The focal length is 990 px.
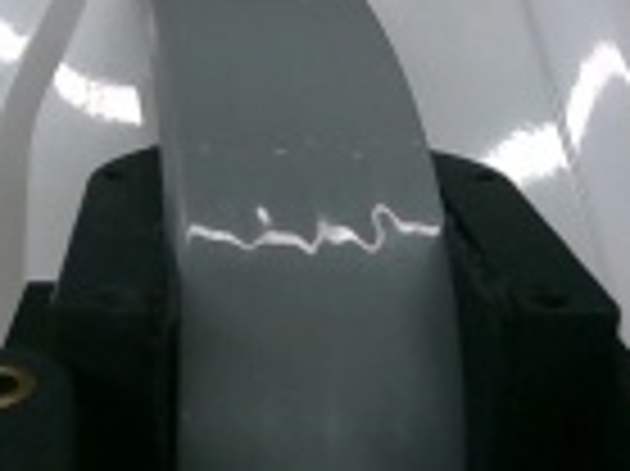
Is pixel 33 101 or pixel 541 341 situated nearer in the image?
pixel 541 341

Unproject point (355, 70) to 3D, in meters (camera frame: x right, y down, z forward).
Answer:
(0.004, -0.017, 0.099)

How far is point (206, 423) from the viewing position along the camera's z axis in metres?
0.078

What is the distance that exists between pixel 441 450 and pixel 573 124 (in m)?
0.118

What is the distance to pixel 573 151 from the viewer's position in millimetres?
185

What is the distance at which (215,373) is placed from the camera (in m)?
0.079

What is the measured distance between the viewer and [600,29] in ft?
0.648

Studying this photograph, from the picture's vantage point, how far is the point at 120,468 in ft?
0.257

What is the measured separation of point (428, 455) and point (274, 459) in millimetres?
13

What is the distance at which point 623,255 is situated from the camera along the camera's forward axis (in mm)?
176

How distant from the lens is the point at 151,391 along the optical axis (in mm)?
76

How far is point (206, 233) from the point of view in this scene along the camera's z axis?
82 millimetres

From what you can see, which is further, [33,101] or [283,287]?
[33,101]

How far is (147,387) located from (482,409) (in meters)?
0.026

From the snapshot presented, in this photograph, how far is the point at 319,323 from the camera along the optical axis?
0.082 m

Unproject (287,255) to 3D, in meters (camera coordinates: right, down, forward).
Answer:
(-0.002, 0.002, 0.083)

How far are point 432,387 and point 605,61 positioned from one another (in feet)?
0.423

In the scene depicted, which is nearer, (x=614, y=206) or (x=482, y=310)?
(x=482, y=310)

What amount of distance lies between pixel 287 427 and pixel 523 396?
1.8cm

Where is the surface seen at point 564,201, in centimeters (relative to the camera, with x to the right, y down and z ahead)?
(4.3, -0.6, 18.0)
